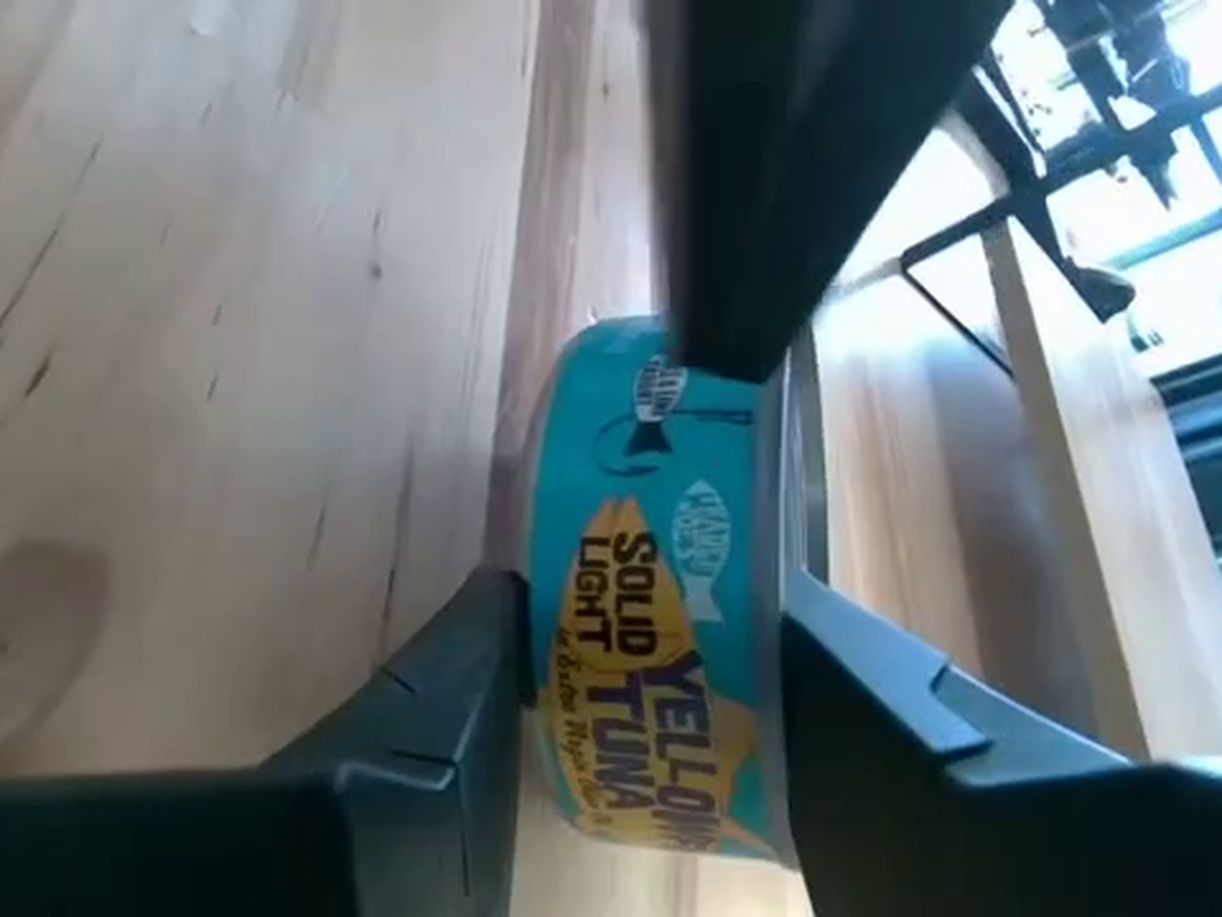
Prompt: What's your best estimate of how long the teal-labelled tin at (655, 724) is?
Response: 6.7 centimeters

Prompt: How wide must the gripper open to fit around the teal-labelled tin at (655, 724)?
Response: 2.5 centimeters

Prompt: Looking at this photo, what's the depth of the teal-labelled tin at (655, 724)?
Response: 9.3 centimeters

